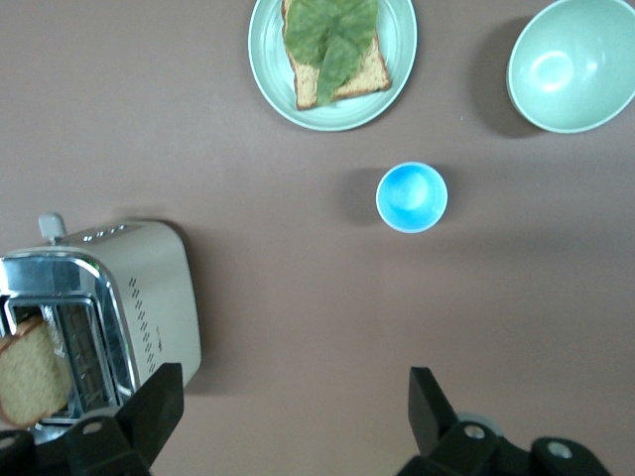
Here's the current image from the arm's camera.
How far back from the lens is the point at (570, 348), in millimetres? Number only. 530
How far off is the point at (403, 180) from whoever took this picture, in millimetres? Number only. 490
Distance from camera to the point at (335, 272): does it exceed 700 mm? no
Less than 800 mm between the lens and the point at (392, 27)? yes
